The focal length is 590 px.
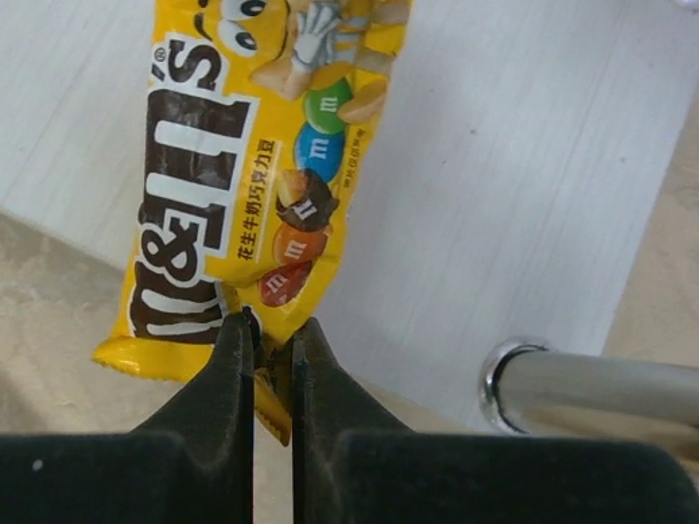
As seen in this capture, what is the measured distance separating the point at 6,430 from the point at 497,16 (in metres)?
0.218

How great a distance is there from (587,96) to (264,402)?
0.153m

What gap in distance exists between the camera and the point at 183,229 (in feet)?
0.390

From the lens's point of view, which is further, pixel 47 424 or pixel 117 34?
pixel 47 424

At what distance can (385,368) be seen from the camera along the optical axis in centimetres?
17.1

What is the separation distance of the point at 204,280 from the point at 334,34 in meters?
0.056

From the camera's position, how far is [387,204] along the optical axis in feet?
0.575

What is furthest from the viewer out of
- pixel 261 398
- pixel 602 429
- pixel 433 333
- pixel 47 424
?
pixel 47 424

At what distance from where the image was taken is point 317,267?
0.404ft

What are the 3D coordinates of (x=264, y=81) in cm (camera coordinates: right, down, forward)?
(-1.6, -3.4, 11.1)

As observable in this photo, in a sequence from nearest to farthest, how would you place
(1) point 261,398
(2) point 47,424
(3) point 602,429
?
1. (1) point 261,398
2. (3) point 602,429
3. (2) point 47,424

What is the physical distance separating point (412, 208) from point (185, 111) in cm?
8.4

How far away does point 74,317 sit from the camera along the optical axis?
204mm

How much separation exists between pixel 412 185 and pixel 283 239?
0.070 metres

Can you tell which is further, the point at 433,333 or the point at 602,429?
the point at 433,333

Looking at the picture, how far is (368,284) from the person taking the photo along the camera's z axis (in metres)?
0.171

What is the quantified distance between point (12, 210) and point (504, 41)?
0.510ft

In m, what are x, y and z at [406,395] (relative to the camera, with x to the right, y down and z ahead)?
(0.016, 0.039, 0.172)

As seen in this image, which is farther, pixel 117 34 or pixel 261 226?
pixel 117 34

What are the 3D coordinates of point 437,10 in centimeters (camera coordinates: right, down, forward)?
(2.7, -7.8, 18.6)

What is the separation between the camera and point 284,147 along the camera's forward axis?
0.114 metres

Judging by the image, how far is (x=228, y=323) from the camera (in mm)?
128

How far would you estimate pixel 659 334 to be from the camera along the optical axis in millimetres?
283
